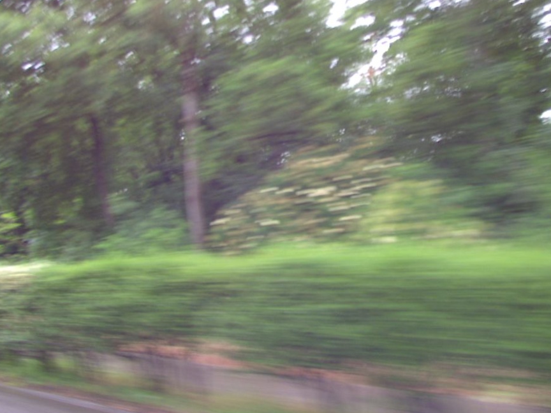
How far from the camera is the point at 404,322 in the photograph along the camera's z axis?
4.94 m

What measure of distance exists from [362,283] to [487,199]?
31.2ft

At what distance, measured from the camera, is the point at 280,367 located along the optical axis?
11.6 meters

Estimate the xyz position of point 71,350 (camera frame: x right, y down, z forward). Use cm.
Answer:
(-273, 189, 846)

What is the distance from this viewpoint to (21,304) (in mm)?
8986

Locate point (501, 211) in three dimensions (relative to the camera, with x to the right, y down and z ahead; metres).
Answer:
(4.96, 0.12, 13.90)

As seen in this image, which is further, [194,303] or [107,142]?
[107,142]

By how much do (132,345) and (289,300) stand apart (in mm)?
2702

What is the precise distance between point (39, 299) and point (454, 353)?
603cm

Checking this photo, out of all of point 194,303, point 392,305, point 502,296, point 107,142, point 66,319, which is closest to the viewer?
point 502,296

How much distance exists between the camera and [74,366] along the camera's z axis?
984 centimetres

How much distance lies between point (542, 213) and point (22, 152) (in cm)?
1513

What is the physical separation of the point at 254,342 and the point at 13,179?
15.6 meters

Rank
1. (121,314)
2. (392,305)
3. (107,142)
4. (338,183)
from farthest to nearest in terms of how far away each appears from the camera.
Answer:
(107,142)
(338,183)
(121,314)
(392,305)

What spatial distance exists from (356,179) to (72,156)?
39.9 ft

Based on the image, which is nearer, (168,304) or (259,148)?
(168,304)

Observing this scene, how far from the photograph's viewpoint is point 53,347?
8.77m

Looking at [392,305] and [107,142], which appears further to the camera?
[107,142]

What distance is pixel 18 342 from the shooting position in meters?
9.00

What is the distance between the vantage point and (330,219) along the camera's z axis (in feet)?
46.3

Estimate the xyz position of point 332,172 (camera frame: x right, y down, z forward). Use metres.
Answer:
(1.26, -0.71, 14.05)

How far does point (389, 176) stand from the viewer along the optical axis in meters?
14.3

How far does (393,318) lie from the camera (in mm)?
5057
